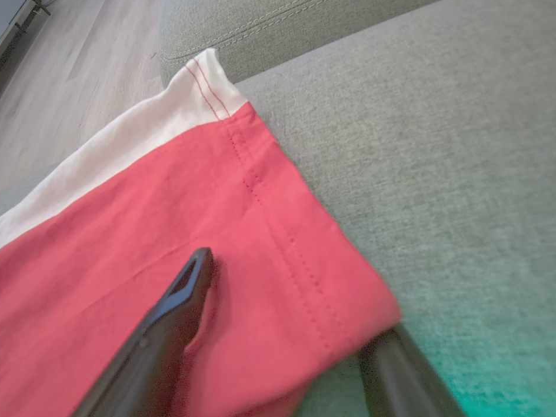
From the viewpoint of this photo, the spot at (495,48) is 11 centimeters away.
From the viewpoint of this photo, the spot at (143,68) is 108 centimeters away.
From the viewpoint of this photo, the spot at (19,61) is 189 centimeters away.
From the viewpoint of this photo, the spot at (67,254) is 13 centimeters away.
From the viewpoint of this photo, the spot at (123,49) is 124 centimeters away.
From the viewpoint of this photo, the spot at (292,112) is 13 centimeters away.
